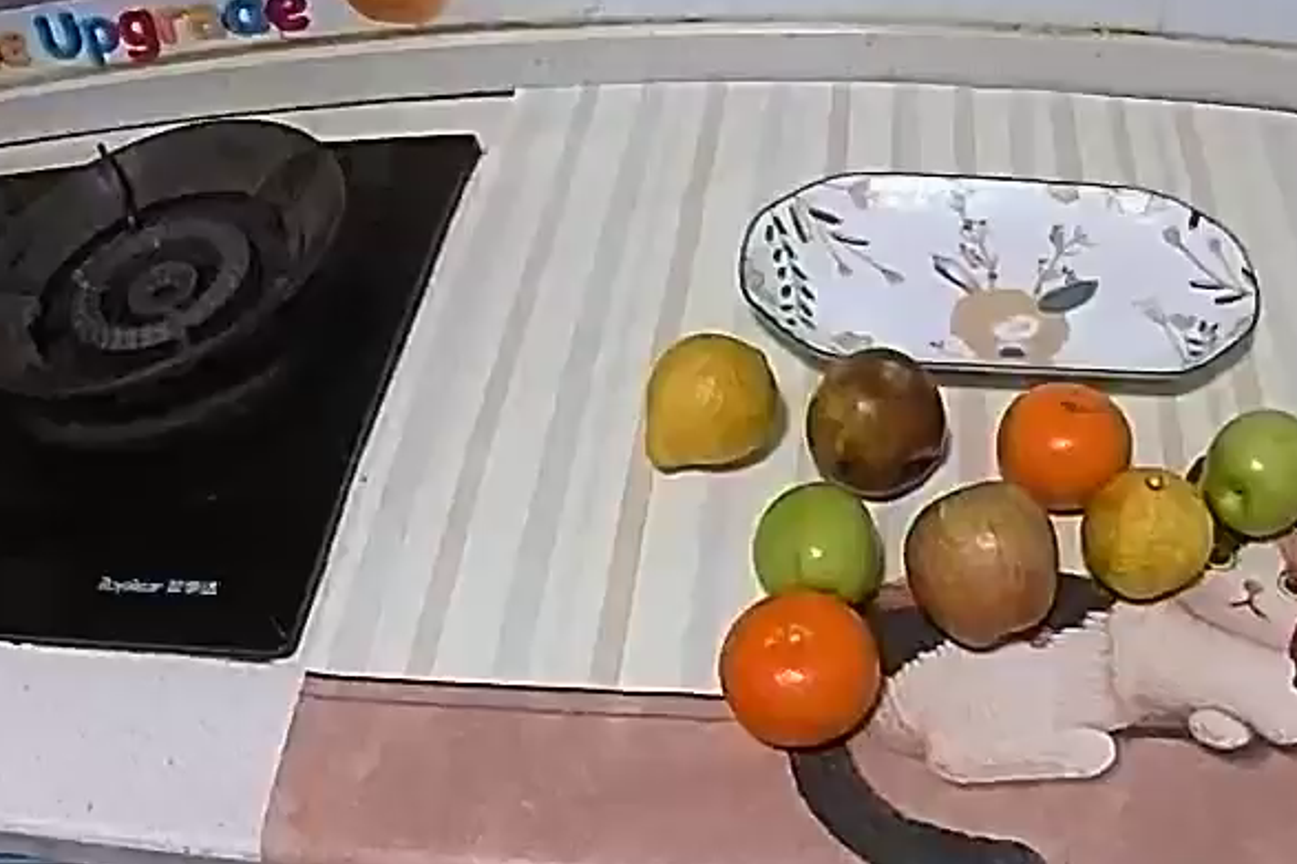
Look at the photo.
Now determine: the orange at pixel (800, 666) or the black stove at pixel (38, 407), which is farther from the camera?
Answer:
The black stove, it's more distant.
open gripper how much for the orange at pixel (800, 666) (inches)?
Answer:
Roughly 2.5in.
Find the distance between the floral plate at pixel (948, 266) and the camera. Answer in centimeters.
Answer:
Depth: 73.1cm.
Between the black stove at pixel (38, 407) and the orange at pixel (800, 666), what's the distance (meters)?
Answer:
Around 0.481m, point to point.
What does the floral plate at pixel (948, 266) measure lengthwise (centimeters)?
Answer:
My estimate is 28.1cm.
